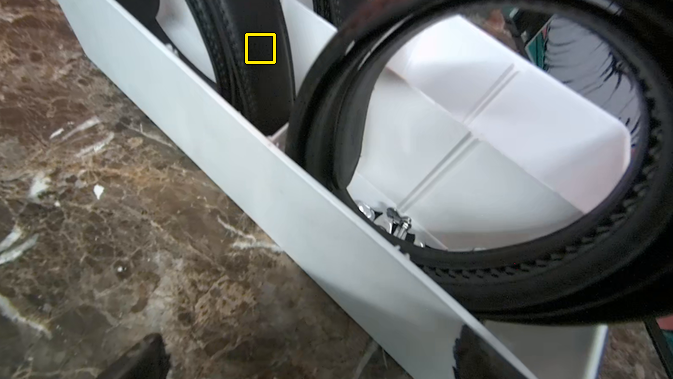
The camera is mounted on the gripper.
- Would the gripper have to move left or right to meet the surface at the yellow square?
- Left
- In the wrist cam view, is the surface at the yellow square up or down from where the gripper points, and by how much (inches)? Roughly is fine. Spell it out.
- Three inches up
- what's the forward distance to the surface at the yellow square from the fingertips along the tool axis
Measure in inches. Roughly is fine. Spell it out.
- Three inches
